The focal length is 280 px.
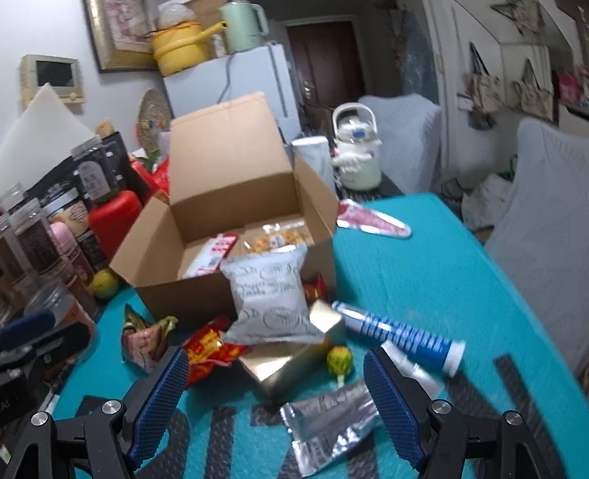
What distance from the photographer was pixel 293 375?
223 mm

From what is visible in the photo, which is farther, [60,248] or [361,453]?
[60,248]

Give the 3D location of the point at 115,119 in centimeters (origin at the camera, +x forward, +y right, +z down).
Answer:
(72.4, -58.1, -42.4)

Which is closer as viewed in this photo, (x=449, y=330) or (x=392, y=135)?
(x=449, y=330)

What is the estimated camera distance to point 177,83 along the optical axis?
3.109 feet

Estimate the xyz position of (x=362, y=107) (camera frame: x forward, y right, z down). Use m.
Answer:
(0.557, 0.152, -0.297)

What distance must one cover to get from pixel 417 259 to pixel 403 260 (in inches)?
0.82

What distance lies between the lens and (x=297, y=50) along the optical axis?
3175 mm

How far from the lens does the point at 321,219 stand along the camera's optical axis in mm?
324

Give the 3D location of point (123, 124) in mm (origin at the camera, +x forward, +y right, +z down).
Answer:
(774, -579, -425)

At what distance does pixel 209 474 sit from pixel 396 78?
11.063 feet

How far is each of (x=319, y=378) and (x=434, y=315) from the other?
0.486 feet

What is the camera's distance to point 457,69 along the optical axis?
140.6 centimetres

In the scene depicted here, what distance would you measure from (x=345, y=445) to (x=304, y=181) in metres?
0.34

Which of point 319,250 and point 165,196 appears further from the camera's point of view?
point 165,196

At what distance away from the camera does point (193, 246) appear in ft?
1.61

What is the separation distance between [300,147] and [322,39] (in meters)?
3.61

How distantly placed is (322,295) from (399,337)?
93 millimetres

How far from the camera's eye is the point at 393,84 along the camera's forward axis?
2.68 metres

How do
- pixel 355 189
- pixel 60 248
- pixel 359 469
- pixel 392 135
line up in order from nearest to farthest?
pixel 359 469 < pixel 60 248 < pixel 355 189 < pixel 392 135

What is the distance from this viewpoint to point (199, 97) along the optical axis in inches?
38.92

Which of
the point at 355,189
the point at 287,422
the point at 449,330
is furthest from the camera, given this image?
the point at 355,189

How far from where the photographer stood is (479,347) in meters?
0.22
